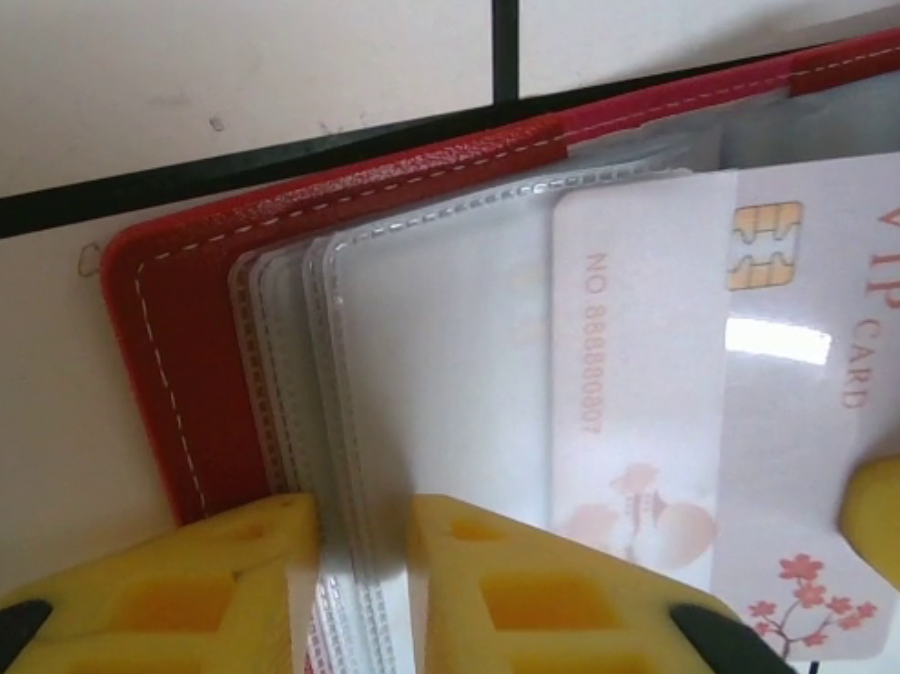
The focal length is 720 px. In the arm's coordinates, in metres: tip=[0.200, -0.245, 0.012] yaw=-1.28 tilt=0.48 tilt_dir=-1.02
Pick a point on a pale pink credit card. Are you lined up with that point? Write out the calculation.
Pale pink credit card: at (678, 372)
Where the gripper would land: (357, 527)
Gap right in the image ≈ 0.040 m
Gap up in the image ≈ 0.019 m
Image right, in the arm's axes = (cos(yaw), sin(yaw)) = (cos(-1.28), sin(-1.28)) = (0.287, -0.958)
Image up, in the arm's axes = (-sin(yaw), cos(yaw)) = (0.958, 0.287)
Move = gap right × image right + gap up × image up = 0.040 × (0.287, -0.958) + 0.019 × (0.958, 0.287) = (0.030, -0.033) m
New position = tip + move = (0.200, -0.245) + (0.030, -0.033) = (0.230, -0.278) m
Distance to move = √(0.030² + (-0.033)²) = 0.045 m
Lined up (within 0.02 m)? 0.045 ≥ 0.02, so no
